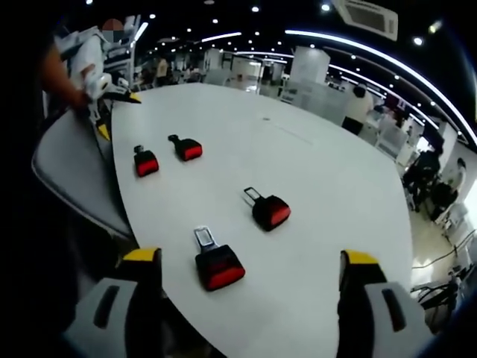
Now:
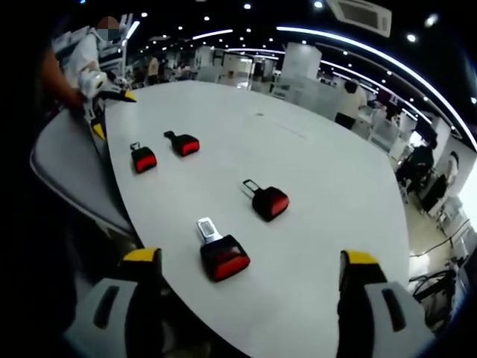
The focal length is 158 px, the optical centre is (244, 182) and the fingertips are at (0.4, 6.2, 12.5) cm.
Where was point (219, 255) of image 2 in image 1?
[214, 265]
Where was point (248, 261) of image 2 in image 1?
[243, 272]
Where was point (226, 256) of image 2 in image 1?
[222, 266]
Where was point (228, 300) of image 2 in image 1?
[223, 309]
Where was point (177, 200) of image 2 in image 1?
[177, 205]
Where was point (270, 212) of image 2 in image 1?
[270, 221]
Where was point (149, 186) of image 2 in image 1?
[150, 191]
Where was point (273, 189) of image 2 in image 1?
[275, 197]
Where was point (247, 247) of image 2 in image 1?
[242, 259]
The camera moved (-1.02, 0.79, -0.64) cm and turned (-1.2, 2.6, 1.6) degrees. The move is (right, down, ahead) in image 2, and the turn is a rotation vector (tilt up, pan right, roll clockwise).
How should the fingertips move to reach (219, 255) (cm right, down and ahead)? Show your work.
In image 1: (214, 265)
Lens distortion: too large to triangulate
Depth ~ 16.9 cm
Right of the camera ~ -2.9 cm
Down from the camera ~ 8.6 cm
Offset = (right, down, depth) - fingertips = (-2.9, 8.6, 16.9) - (0.4, 6.2, 12.5) = (-3.3, 2.4, 4.4) cm
Between the fingers? no
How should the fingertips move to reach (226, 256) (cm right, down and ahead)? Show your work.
In image 1: (222, 266)
Lens distortion: too large to triangulate
Depth ~ 16.9 cm
Right of the camera ~ -2.0 cm
Down from the camera ~ 8.7 cm
Offset = (right, down, depth) - fingertips = (-2.0, 8.7, 16.9) - (0.4, 6.2, 12.5) = (-2.4, 2.5, 4.4) cm
Between the fingers? no
